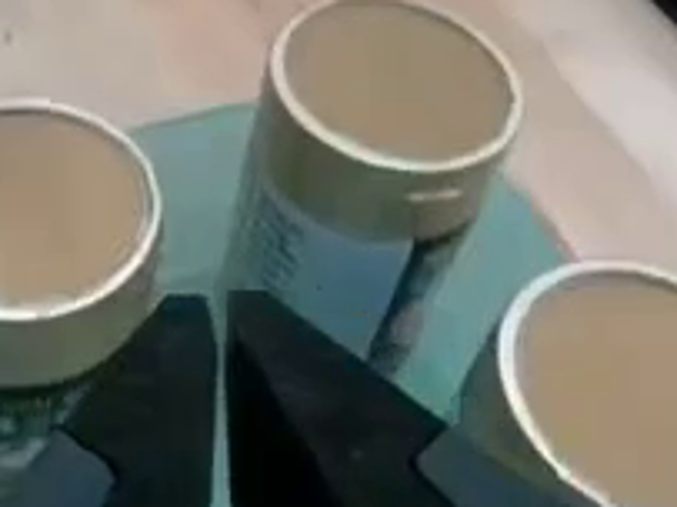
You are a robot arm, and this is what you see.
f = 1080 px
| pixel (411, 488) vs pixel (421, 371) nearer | pixel (411, 488) |
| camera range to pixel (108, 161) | 21.9 cm |
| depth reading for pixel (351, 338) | 28.9 cm |
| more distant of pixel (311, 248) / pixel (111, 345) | pixel (311, 248) |
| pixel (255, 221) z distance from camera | 27.2 cm |
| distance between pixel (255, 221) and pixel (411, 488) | 20.4 cm |
